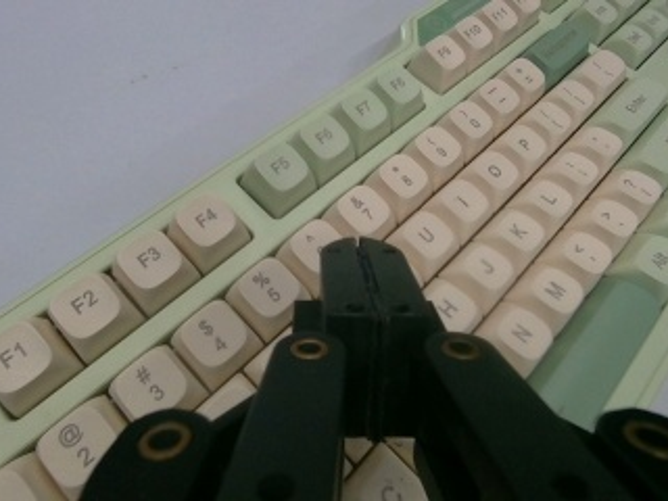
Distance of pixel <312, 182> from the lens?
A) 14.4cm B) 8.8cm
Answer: A)
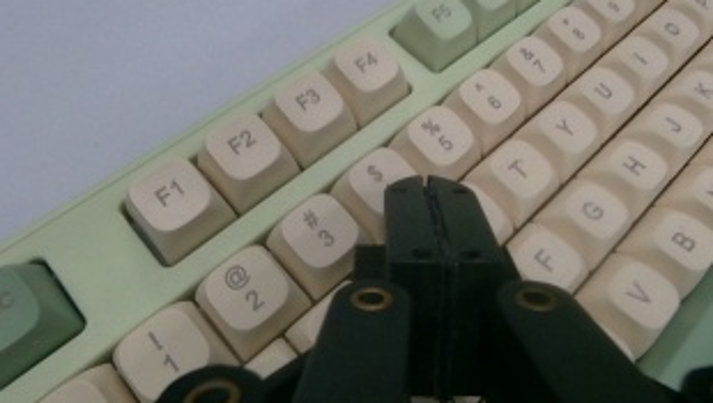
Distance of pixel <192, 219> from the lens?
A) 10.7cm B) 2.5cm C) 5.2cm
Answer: A)
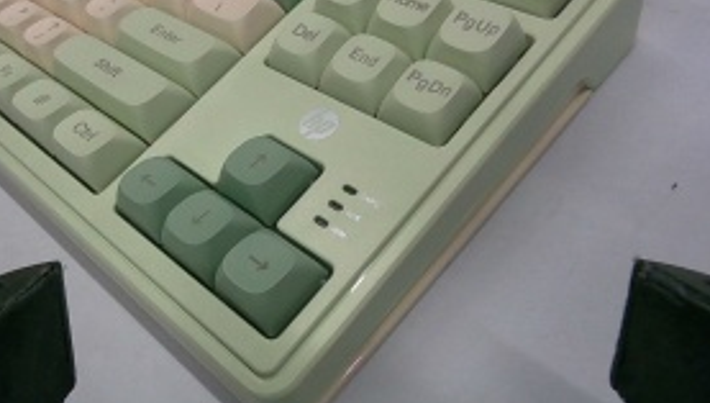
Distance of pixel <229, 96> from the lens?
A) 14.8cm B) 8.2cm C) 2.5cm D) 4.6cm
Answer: A)
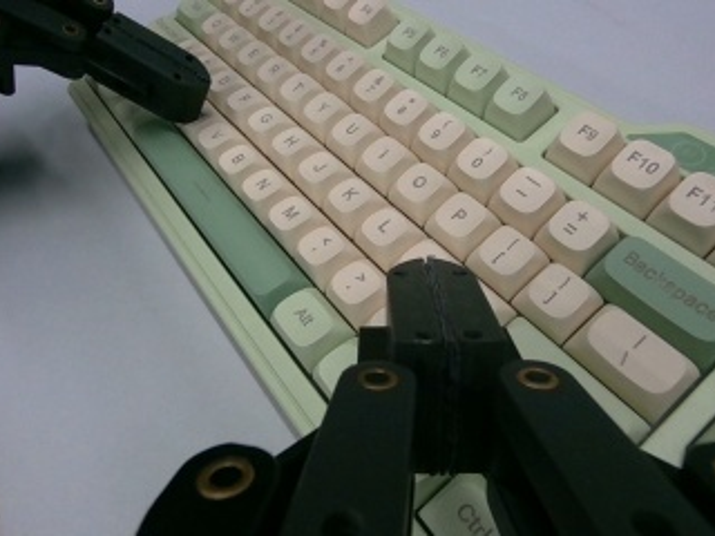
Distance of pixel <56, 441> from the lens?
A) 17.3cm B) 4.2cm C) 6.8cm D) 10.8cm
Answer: A)
